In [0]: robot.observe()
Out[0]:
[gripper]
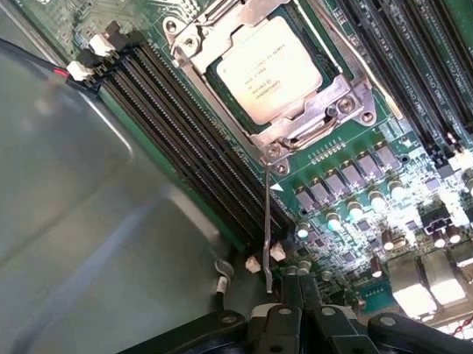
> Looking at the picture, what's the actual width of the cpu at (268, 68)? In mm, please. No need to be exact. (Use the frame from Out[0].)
I'd say 43 millimeters.
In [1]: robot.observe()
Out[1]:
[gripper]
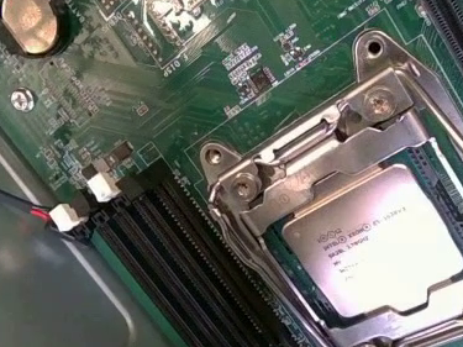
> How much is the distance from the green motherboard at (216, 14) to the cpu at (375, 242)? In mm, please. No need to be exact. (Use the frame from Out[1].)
roughly 80 millimeters
